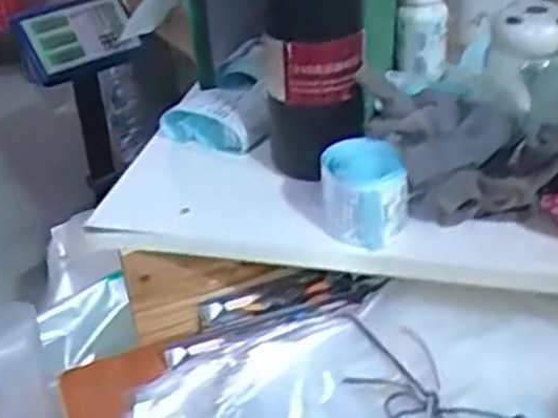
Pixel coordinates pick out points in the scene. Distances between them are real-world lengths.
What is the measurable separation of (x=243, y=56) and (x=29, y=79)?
1.715 metres

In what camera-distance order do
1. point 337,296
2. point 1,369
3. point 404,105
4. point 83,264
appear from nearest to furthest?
point 404,105
point 337,296
point 1,369
point 83,264

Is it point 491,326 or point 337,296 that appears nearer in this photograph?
point 491,326

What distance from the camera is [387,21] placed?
28.57 inches

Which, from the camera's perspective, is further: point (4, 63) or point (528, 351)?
point (4, 63)

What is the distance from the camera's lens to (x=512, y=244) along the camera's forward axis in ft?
1.838

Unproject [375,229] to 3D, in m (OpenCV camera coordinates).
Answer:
(0.070, 0.015, 0.563)

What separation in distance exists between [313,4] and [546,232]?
246 millimetres

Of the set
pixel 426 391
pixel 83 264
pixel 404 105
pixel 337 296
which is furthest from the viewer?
pixel 83 264

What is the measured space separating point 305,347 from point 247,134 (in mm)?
212

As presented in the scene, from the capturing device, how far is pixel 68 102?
6.902ft

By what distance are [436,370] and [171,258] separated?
228 millimetres

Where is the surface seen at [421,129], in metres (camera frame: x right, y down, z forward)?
(0.107, -0.060, 0.581)

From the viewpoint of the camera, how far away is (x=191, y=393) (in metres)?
0.590

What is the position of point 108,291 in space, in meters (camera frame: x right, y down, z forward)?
(-0.197, 0.096, 0.881)

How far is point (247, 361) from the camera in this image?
22.49 inches

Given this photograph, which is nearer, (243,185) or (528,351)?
(528,351)

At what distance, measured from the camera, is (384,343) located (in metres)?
0.579

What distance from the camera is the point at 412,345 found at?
0.576m

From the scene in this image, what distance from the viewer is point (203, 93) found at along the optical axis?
2.438ft

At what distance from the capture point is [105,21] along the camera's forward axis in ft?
5.070

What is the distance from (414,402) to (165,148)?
34.6cm

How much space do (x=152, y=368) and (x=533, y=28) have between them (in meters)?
0.405
